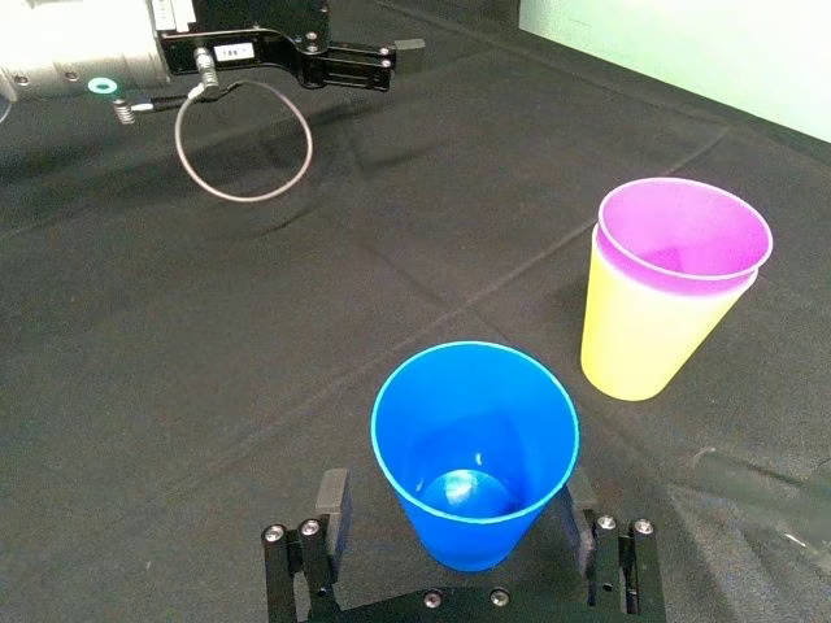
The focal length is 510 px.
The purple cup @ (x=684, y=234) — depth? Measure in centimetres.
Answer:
~22.8 centimetres
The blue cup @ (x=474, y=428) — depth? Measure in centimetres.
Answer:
~20.7 centimetres
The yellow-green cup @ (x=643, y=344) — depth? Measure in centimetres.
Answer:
~21.5 centimetres
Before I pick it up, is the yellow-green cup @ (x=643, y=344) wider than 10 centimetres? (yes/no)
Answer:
no
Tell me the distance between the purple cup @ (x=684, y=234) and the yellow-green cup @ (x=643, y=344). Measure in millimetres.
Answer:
~56 millimetres
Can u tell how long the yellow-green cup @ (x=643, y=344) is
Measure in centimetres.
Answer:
~9.8 centimetres
